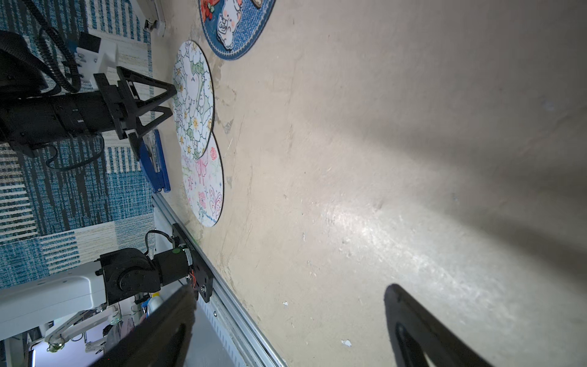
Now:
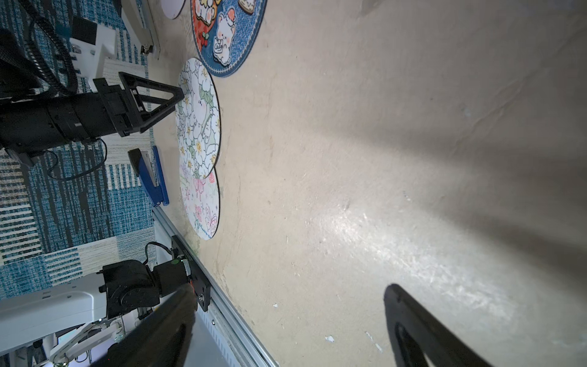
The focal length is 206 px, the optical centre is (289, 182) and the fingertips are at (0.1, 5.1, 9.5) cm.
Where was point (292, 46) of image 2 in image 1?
[324, 23]
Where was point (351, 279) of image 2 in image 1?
[378, 285]
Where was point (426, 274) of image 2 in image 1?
[470, 286]
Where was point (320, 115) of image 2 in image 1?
[354, 103]
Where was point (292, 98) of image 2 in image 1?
[320, 82]
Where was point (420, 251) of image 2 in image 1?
[467, 260]
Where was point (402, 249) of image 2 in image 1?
[444, 257]
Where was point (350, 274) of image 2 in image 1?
[377, 278]
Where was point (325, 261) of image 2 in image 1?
[348, 262]
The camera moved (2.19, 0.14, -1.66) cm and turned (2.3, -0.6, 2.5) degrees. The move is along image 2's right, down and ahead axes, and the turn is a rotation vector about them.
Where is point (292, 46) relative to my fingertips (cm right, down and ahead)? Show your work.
Same point in image 1: (324, 23)
Lens distortion: small
With the camera's turn undone = (324, 23) rotated by (-2.3, 0.6, -2.5) degrees = (319, 34)
Shift in x = 319 - 292 = 27 px
Pixels from centre = 319 - 289 = 30 px
Depth = (focal length · move right - pixels from centre · move ahead) / shift = (206 · 2.19 - 30 · (-1.66)) / 27 = (451.14 - (-49.8)) / 27 = 500.94 / 27 = 18.6 cm
Right of the camera ≈ 0.2 cm
Down from the camera ≈ -11.5 cm
From the fingertips = (right, down, depth) - fingertips = (0.2, -11.5, 18.6) - (0.1, 5.1, 9.5) = (0.1, -16.6, 9.1) cm
If I closed now, would that point be between the fingertips? no
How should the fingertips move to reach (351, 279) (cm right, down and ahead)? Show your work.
Same point in image 1: (378, 285)
Lens distortion: small
With the camera's turn undone = (378, 285) rotated by (-2.3, 0.6, -2.5) degrees = (387, 292)
Shift in x = 387 - 351 = 36 px
Pixels from centre = 387 - 289 = 98 px
Depth = (focal length · move right - pixels from centre · move ahead) / shift = (206 · 2.19 - 98 · (-1.66)) / 36 = (451.14 - (-162.68)) / 36 = 613.82 / 36 = 17.1 cm
Right of the camera ≈ 5.2 cm
Down from the camera ≈ 7.6 cm
From the fingertips = (right, down, depth) - fingertips = (5.2, 7.6, 17.1) - (0.1, 5.1, 9.5) = (5.1, 2.5, 7.6) cm
If I closed now, would that point be between the fingertips? no
